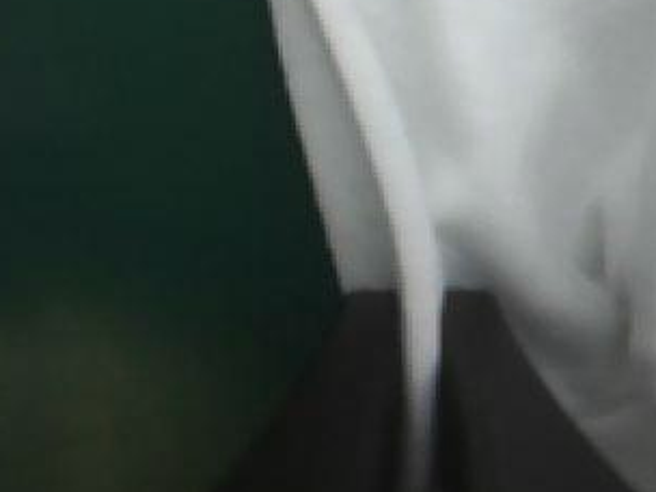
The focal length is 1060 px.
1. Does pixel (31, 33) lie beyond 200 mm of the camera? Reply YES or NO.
NO
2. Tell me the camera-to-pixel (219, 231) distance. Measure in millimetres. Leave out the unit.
126
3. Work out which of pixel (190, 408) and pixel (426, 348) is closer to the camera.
pixel (426, 348)
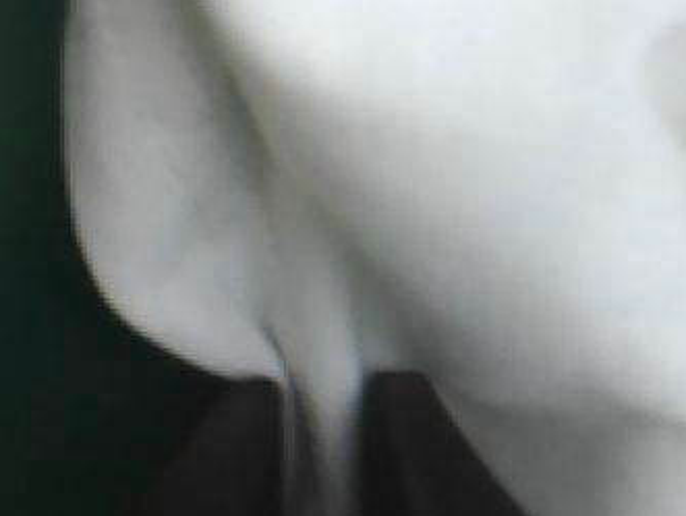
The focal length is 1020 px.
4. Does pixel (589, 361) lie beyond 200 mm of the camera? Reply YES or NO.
NO
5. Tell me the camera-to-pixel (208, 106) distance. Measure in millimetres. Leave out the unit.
109
